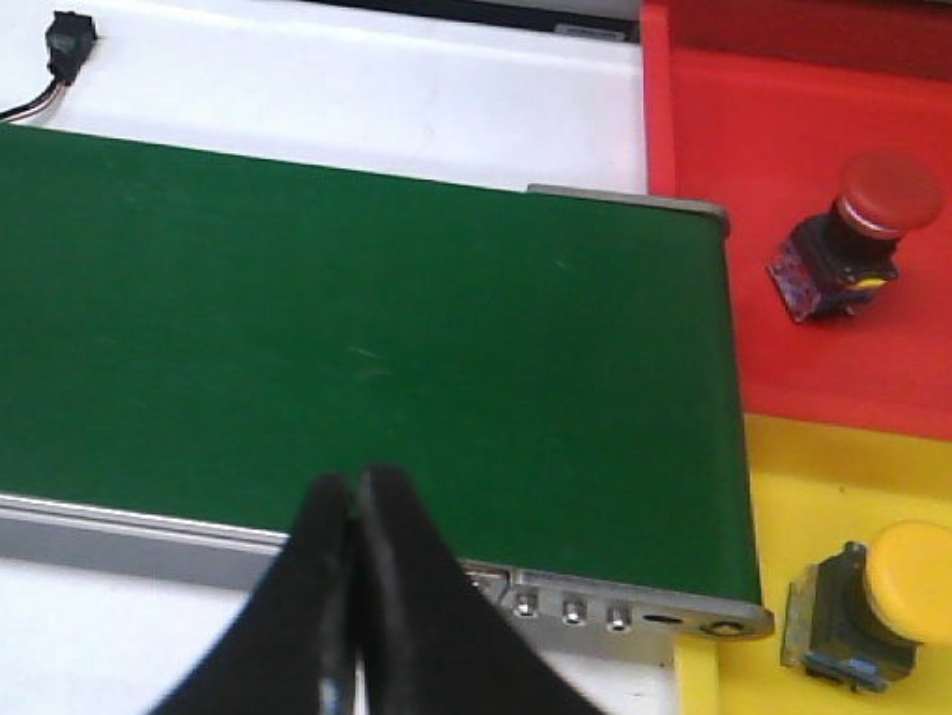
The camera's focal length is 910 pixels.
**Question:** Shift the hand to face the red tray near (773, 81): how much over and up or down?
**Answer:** Right by 8.7 inches and up by 0.2 inches.

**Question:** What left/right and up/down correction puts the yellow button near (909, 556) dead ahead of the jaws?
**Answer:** Right by 6.6 inches and down by 4.1 inches.

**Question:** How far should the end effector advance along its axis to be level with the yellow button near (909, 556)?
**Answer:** Roughly 5.3 inches.

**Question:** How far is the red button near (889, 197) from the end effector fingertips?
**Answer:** Roughly 12.2 inches.

